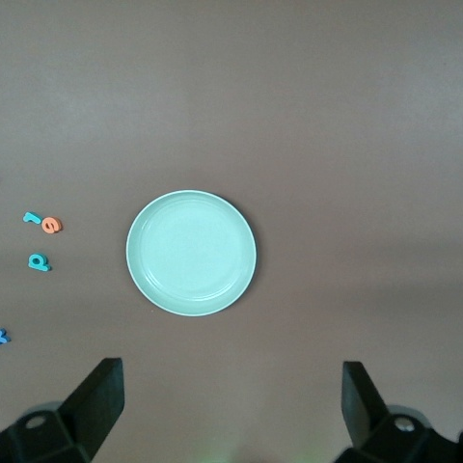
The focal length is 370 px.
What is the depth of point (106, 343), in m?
0.630
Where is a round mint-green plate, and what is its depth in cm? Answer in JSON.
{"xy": [191, 246], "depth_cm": 58.8}
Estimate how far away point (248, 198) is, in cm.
57.8
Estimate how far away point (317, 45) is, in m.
0.533
